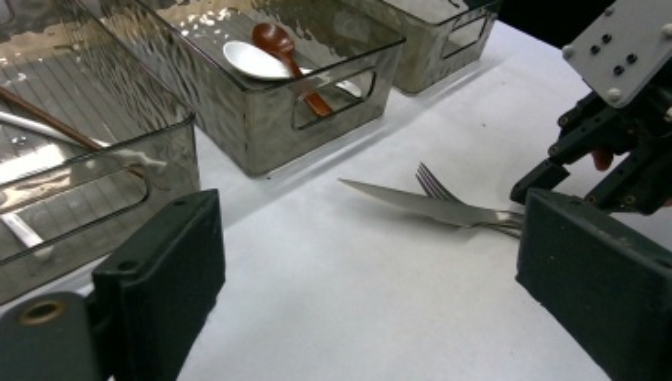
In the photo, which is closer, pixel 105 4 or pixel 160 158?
pixel 160 158

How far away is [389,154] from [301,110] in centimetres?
8.2

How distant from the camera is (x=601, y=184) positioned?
24.4 centimetres

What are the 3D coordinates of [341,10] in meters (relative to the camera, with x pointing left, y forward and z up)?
(-0.005, 0.355, 0.163)

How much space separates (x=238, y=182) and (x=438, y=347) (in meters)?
0.17

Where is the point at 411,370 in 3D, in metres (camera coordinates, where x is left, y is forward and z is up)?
(-0.040, 0.214, -0.097)

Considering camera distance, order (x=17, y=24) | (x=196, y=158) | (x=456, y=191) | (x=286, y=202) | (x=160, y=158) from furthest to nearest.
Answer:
(x=17, y=24) → (x=456, y=191) → (x=286, y=202) → (x=196, y=158) → (x=160, y=158)

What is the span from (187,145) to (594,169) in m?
0.35

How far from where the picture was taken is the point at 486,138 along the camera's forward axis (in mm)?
369

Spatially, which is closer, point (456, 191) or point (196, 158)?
point (196, 158)

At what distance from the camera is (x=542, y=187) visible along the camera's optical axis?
0.960 feet

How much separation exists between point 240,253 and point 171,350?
0.18m

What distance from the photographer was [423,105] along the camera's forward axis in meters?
0.39

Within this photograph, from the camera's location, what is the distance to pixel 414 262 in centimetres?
26.3

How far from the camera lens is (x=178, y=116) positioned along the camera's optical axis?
236 mm

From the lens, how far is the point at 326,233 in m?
0.27

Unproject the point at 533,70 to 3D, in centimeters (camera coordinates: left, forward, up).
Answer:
(-24.2, 47.8, 14.7)

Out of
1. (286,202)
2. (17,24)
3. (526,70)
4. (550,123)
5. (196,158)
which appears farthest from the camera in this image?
(526,70)

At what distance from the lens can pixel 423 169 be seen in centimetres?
28.8

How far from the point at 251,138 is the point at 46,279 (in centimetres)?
13.9

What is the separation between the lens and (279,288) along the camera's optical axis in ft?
0.78

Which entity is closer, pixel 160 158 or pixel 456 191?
pixel 160 158

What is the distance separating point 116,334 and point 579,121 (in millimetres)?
302
